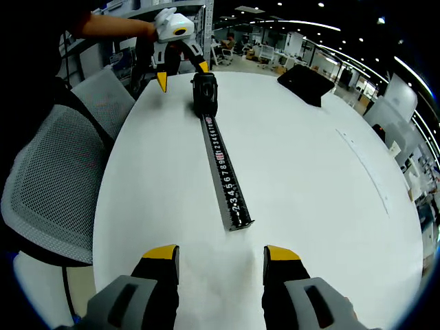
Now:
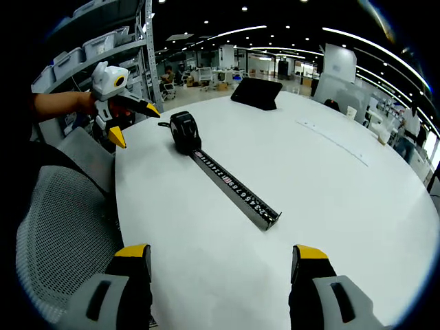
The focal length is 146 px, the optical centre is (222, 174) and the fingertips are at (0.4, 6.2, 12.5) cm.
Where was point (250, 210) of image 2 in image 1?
[224, 200]
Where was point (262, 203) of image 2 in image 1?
[241, 198]
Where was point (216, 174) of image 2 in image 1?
[212, 146]
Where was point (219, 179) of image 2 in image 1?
[212, 153]
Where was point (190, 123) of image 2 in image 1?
[209, 86]
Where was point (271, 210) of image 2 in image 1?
[246, 212]
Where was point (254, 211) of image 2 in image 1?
[226, 204]
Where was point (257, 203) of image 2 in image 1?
[235, 196]
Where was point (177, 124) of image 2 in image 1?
[197, 83]
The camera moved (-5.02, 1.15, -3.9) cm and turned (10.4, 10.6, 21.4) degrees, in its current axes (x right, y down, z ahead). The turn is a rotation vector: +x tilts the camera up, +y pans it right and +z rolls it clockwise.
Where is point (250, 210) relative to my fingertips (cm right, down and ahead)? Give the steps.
In image 1: (224, 200)
Lens distortion: small
With the camera's turn undone = (224, 200) rotated by (-10.4, -10.6, -21.4) degrees = (212, 231)
Parallax in x = 212 - 250 = -38 px
Pixels from centre = 212 - 222 = -10 px
Depth = (focal length · move right - pixels from centre · move ahead) / parallax = (146 · (-5.02) - (-10) · (-3.9)) / (-38) = (-732.92 - 39) / (-38) = -771.92 / (-38) = 20.3 cm
Right of the camera ≈ 4.1 cm
Down from the camera ≈ 5.1 cm
Offset = (right, down, depth) - fingertips = (4.1, 5.1, 20.3) - (0.4, 6.2, 12.5) = (3.7, -1.1, 7.8) cm
Between the fingers? no
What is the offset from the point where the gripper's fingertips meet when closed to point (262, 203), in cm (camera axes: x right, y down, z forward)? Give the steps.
In image 1: (241, 198)
Lens distortion: small
With the camera's turn undone = (241, 198) rotated by (-10.4, -10.6, -21.4) degrees = (227, 221)
Parallax in x = 227 - 262 = -35 px
Pixels from centre = 227 - 222 = 5 px
Depth = (focal length · move right - pixels from centre · move ahead) / parallax = (146 · (-5.02) - 5 · (-3.9)) / (-35) = (-732.92 - (-19.5)) / (-35) = -713.42 / (-35) = 20.4 cm
Right of the camera ≈ 5.9 cm
Down from the camera ≈ 4.1 cm
Offset = (right, down, depth) - fingertips = (5.9, 4.1, 20.4) - (0.4, 6.2, 12.5) = (5.5, -2.1, 7.9) cm
Between the fingers? no
